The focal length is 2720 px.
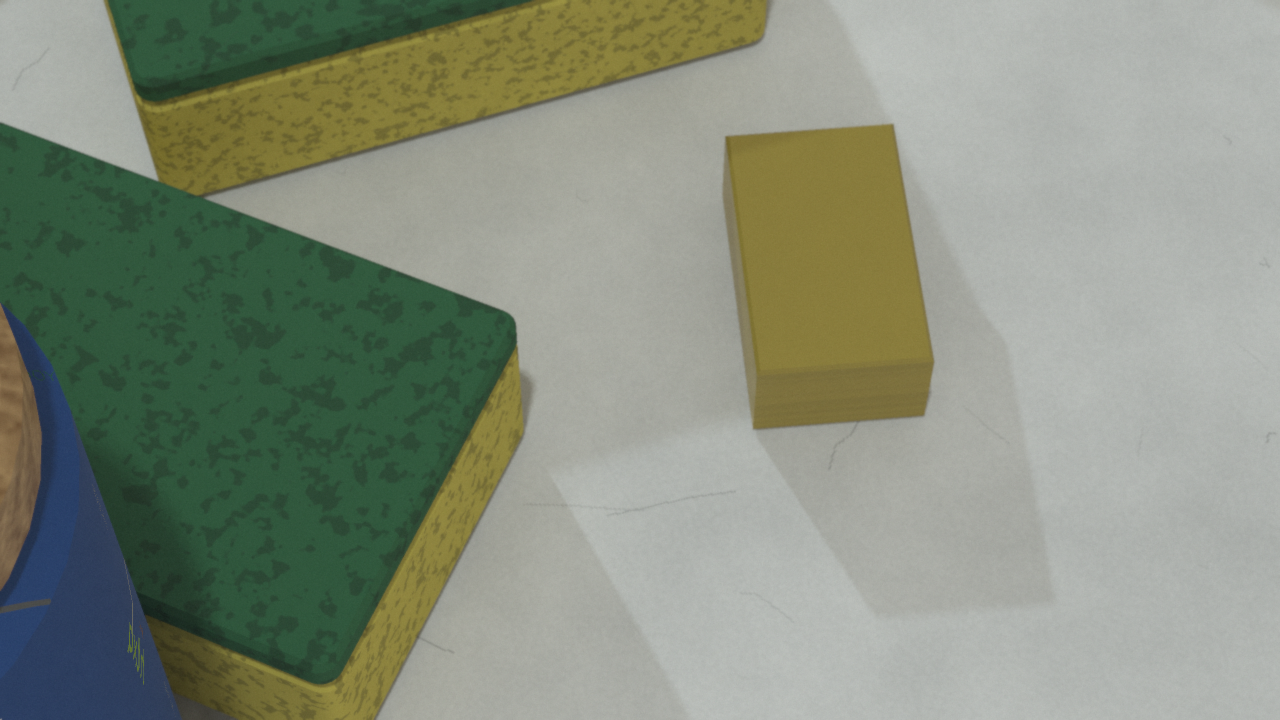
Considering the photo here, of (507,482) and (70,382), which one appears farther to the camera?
(507,482)

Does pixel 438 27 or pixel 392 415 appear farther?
pixel 438 27

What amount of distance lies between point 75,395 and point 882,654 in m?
0.13

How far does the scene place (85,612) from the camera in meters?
0.32

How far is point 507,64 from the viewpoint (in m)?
0.48

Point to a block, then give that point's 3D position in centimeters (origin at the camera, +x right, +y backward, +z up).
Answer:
[825, 277], at (3.1, -45.1, 1.4)

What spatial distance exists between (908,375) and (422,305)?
0.267ft

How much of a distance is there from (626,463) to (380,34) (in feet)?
0.27

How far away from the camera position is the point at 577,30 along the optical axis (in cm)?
47.7

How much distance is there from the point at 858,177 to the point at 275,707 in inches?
5.25

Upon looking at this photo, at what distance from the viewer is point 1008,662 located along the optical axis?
1.432 ft

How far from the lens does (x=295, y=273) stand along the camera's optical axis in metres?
0.43

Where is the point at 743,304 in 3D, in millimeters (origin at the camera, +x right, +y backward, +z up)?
(17, -457, 9)

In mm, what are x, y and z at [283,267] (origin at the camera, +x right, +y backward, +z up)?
(-57, -433, 15)

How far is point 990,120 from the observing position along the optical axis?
49.1 cm

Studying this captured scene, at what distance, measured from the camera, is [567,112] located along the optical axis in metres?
0.49

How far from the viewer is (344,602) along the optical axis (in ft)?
1.32

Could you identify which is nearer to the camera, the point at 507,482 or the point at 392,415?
the point at 392,415
